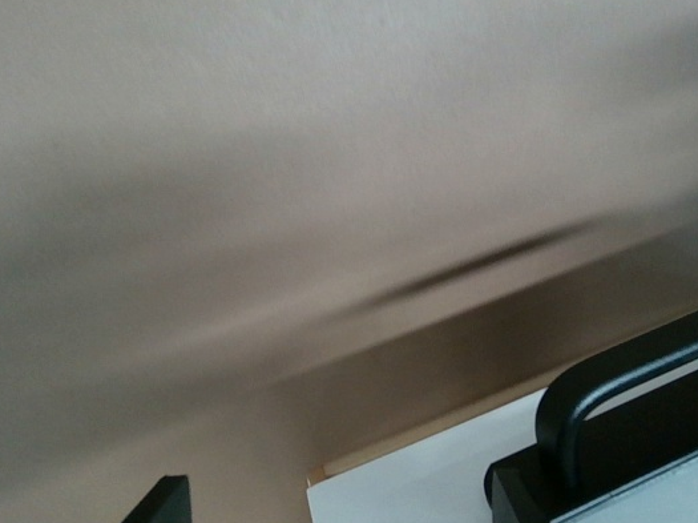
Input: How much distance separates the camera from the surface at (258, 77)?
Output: 24.1 cm.
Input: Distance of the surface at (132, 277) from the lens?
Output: 25.5 cm.
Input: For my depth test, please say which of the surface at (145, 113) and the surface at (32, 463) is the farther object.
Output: The surface at (32, 463).
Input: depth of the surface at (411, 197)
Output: 27.6 cm.
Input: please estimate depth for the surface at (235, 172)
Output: 25.1 cm.
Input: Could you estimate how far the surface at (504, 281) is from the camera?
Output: 30.8 cm.
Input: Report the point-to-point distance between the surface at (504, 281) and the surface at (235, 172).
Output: 16.7 cm.
